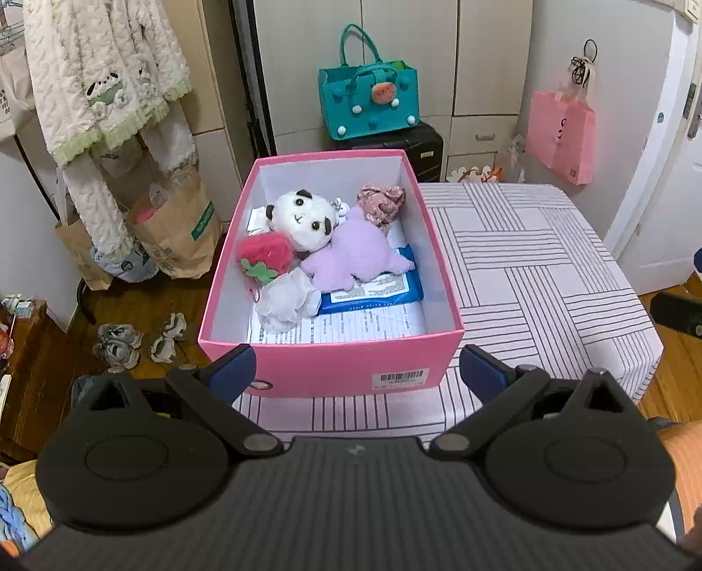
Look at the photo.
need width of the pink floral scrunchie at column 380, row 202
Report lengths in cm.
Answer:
6.0 centimeters
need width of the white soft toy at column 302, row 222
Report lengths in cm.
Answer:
7.4 centimeters
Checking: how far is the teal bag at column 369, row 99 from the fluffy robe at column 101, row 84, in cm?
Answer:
74.9 centimeters
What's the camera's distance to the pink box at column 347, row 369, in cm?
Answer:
25.4 centimeters
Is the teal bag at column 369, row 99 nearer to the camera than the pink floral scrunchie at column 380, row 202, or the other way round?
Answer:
The pink floral scrunchie
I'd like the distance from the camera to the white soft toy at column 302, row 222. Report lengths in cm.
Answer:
34.3 centimeters
